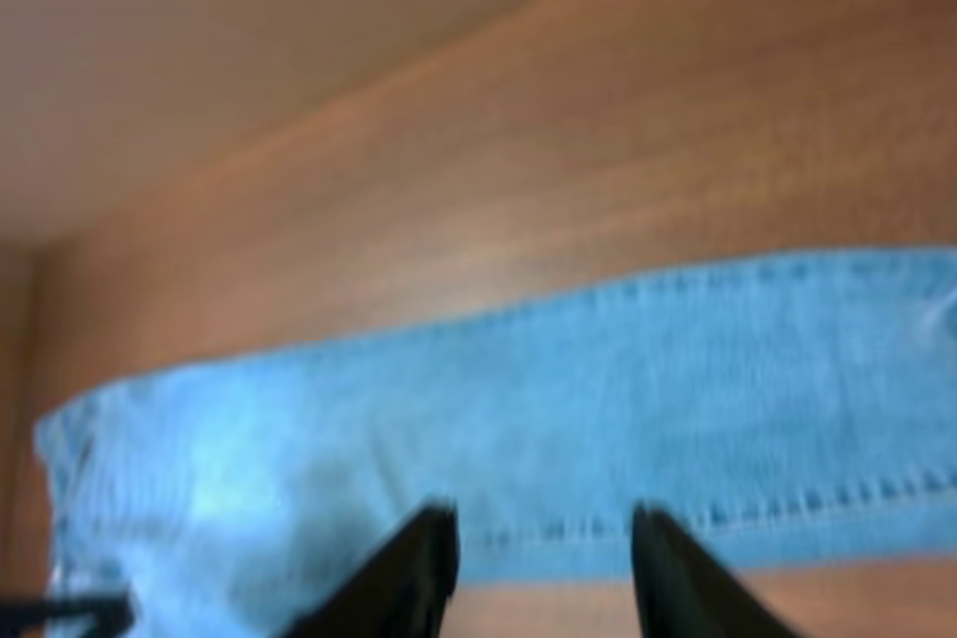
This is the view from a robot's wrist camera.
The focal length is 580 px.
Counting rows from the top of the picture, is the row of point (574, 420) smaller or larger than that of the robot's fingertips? smaller
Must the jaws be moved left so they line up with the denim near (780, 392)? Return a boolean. false
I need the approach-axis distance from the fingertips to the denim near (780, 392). 17.8 centimeters
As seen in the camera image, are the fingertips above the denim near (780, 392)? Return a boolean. false
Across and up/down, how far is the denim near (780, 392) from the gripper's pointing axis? right: 11.9 centimeters, then down: 8.5 centimeters
